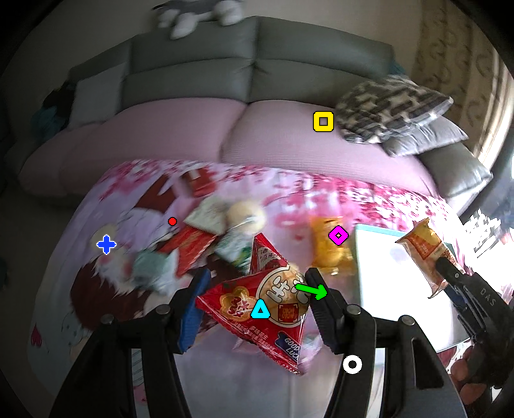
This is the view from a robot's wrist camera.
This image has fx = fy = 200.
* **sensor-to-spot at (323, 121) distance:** 24 in
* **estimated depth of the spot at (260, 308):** 4 in
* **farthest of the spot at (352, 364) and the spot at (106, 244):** The spot at (106, 244)
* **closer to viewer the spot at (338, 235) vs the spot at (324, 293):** The spot at (324, 293)
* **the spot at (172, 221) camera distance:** 13 in
